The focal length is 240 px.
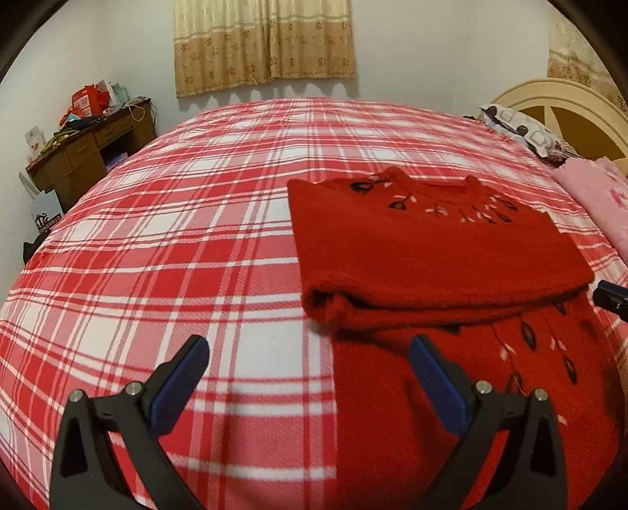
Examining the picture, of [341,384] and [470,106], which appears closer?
[341,384]

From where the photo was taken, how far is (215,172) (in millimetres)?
327

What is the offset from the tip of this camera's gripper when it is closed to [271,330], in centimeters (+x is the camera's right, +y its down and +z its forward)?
(-2.2, 0.6, 2.1)

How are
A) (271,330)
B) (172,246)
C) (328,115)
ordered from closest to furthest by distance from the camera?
(271,330), (172,246), (328,115)

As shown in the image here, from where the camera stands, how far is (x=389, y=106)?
0.83m

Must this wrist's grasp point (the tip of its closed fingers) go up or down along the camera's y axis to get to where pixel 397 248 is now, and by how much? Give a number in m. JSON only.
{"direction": "up", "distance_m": 0.049}

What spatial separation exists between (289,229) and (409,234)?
0.11 metres

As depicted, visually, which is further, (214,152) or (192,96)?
(192,96)

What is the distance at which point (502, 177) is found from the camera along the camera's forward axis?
32.8 centimetres

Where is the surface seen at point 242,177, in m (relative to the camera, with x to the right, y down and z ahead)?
(-0.089, -0.124, 0.307)

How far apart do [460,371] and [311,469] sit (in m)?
0.09

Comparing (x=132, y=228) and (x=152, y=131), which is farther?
(x=152, y=131)

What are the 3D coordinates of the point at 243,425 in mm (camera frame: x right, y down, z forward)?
(-35, 87, 109)

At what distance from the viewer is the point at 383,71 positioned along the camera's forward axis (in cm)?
138.1

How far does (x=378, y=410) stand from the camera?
10.8 cm

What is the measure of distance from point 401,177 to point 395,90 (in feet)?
6.30

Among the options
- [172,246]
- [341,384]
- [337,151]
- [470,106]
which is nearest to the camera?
[341,384]

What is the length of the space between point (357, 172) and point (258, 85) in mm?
1859

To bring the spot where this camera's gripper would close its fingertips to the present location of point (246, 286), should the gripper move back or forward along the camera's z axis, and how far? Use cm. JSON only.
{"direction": "forward", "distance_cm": 4.8}

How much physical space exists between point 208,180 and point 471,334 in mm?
352

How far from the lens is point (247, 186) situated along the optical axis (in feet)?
0.94

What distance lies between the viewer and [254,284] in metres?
0.18

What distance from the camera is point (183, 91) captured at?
139.7 centimetres

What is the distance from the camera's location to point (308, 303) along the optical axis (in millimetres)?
139

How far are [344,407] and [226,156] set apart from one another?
405 mm

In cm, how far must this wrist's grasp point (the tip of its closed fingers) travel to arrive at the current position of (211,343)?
6.6

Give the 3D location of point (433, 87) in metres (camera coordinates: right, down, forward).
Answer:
(1.075, -1.537, 1.398)
